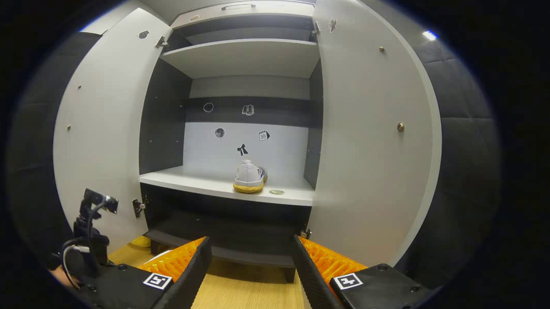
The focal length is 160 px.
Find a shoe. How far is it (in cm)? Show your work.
Pixel: (250, 174)
Opposite edges: (237, 172), (263, 185)
Size in pixels = sqrt((263 - 237)**2 + (185 - 172)**2) = 29 px
Actual size ~ 6.7 cm
Depth = focal length * actual size / size in pixels = 160 * 6.7 / 29 = 37.0 cm
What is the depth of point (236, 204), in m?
0.607
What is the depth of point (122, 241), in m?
0.298
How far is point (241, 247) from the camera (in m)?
0.403
